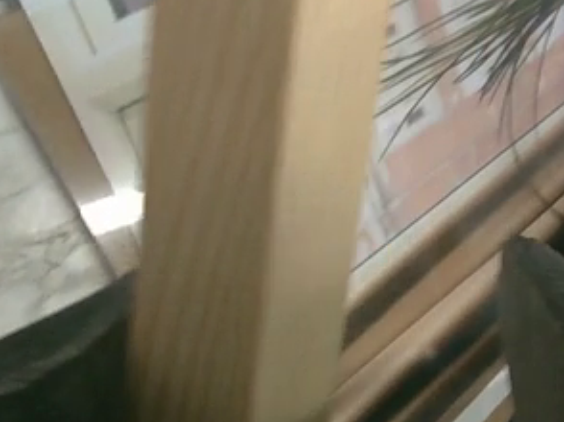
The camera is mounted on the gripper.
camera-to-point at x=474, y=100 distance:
37.1 cm.
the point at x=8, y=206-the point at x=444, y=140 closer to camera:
The point at x=8, y=206.
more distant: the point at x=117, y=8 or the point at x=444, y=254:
The point at x=444, y=254.
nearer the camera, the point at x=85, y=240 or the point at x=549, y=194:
The point at x=85, y=240.
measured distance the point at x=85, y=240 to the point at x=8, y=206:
2.8 cm.
